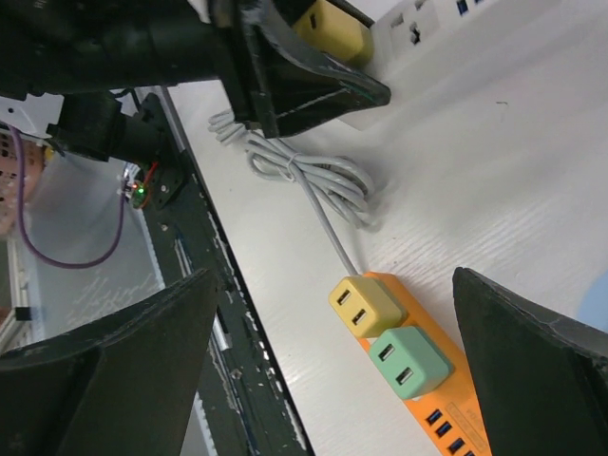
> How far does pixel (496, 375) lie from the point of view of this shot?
4.1 in.
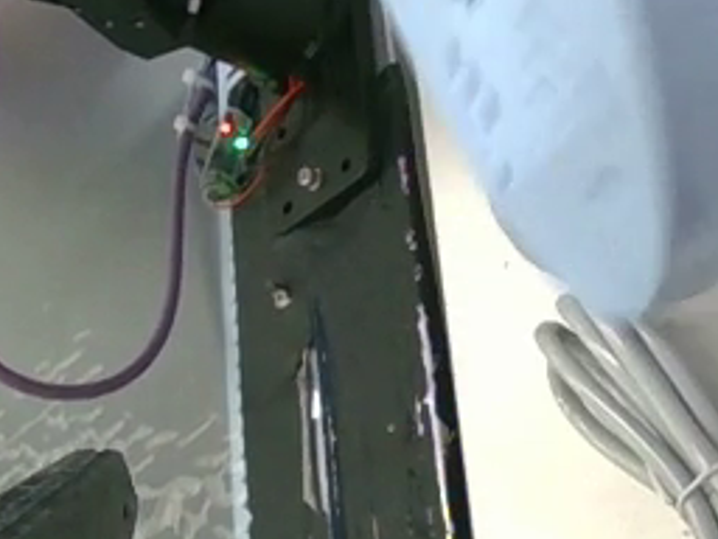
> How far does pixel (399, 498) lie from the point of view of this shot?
17.8 in.
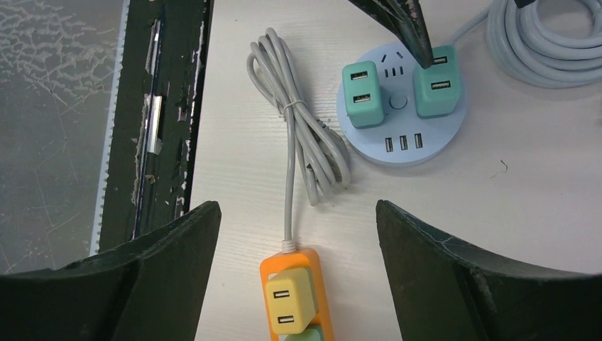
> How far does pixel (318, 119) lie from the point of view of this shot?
11.4 in.
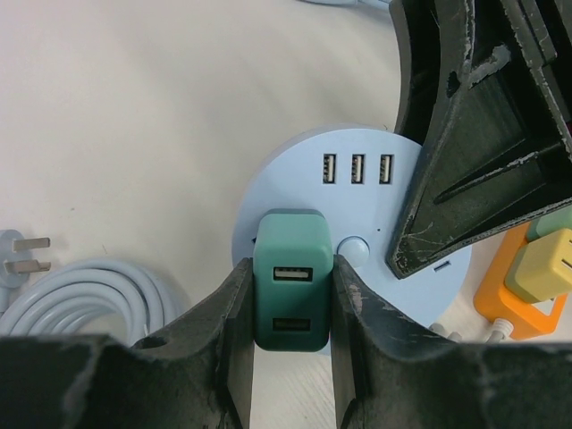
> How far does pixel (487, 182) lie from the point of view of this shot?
6.0 in.
